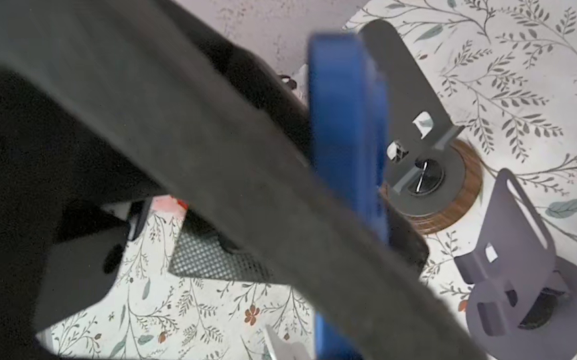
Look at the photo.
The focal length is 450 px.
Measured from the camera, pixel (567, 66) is 37.8 cm away.
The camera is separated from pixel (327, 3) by 65.2 cm.
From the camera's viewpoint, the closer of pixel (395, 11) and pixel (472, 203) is pixel (472, 203).
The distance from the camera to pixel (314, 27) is 65.8 cm.
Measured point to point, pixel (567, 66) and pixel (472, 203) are 14.1 cm apart.
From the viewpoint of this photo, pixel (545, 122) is 36.1 cm away.
